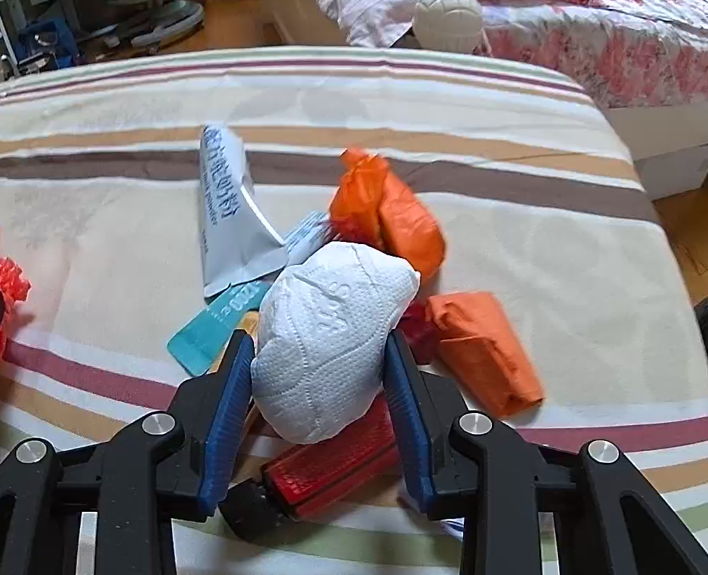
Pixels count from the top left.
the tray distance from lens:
no tray in view
farther target (the white paper wad, the surface at <150, 347>):
the surface at <150, 347>
depth of the surface at <581, 283>:
19.2 centimetres
